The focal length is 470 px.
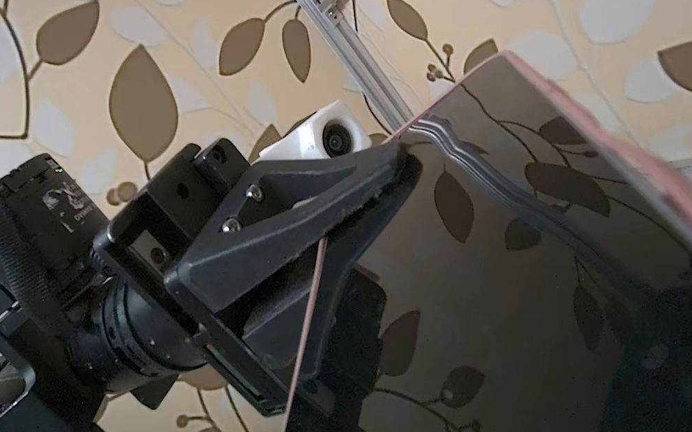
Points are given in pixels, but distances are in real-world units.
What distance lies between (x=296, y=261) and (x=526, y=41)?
1.882 ft

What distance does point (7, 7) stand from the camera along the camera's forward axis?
0.571 meters

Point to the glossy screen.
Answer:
(513, 329)

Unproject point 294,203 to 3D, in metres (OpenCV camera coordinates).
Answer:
(-0.022, -0.004, 0.190)

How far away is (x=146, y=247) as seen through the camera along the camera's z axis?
6.87 inches

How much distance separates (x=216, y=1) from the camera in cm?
72.3

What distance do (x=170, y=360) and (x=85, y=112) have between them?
527 millimetres

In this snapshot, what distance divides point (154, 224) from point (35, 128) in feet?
1.738

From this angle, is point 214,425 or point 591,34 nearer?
point 591,34

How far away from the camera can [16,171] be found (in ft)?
0.711

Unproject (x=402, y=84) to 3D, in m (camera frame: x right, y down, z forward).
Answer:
(0.093, -0.210, 0.825)

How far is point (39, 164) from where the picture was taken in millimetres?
226

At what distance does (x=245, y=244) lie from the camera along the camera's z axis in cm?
16.0

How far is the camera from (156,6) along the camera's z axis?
67.4cm

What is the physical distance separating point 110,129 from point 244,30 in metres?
0.264

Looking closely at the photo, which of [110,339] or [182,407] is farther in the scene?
[182,407]

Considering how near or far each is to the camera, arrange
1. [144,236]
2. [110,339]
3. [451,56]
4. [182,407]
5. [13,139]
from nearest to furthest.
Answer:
[144,236], [110,339], [13,139], [182,407], [451,56]

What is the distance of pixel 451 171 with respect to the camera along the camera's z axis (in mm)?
131
